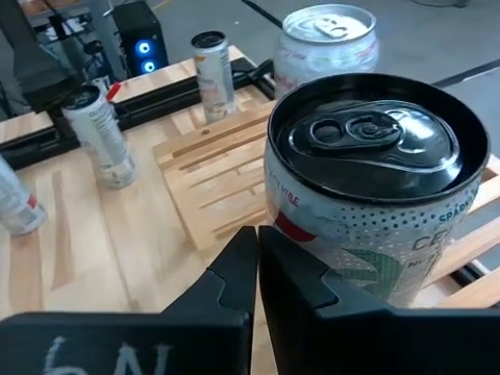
I'm curious how wide the silver can located at (90, 115) is. Report lengths in mm. Maybe 53 millimeters.
How long is it, the silver can located at (90, 115), in mm? That's around 157 millimeters.
Distance of the silver can located at (90, 115) relative to the tall can located at (376, 152), in mm? About 416 millimeters.
Which is nearer in depth, the silver can located at (90, 115) or the tall can located at (376, 152)? The tall can, it seems.
